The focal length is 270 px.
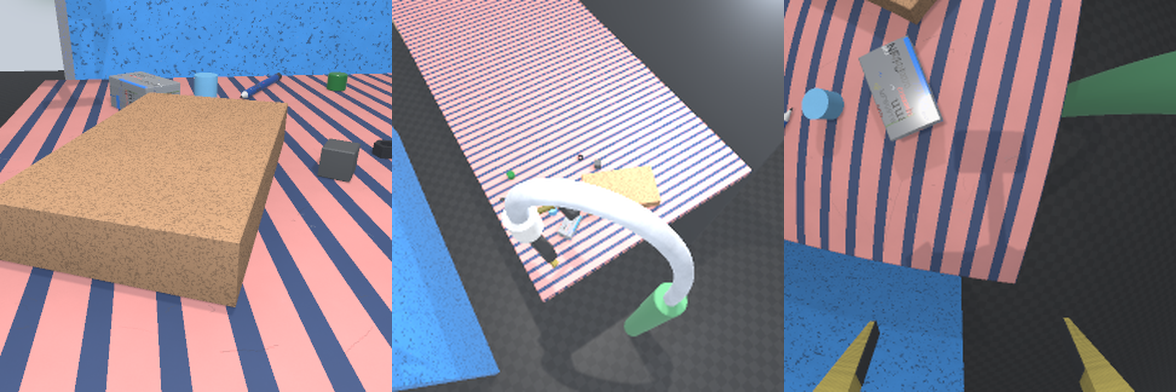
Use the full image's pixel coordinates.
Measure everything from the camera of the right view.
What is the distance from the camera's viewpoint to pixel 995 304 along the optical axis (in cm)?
121.8

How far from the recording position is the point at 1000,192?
0.26 m

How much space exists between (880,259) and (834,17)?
0.850 feet

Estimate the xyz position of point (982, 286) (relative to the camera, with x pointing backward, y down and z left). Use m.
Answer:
(-1.188, 0.414, -0.011)

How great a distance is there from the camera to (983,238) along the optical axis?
271mm

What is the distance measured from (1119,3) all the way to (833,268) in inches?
62.87

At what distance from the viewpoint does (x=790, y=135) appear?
0.747ft

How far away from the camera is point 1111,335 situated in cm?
135.3

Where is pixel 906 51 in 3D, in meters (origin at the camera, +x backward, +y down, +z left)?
(-0.190, -0.115, 0.057)

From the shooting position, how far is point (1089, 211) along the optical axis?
1.14 m

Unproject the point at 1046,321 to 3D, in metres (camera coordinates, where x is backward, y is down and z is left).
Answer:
(-1.272, 0.645, -0.351)

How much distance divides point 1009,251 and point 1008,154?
0.324 feet

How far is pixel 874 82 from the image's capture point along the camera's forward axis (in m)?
0.19

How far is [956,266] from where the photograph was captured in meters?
0.28

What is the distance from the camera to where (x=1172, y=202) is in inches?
45.79
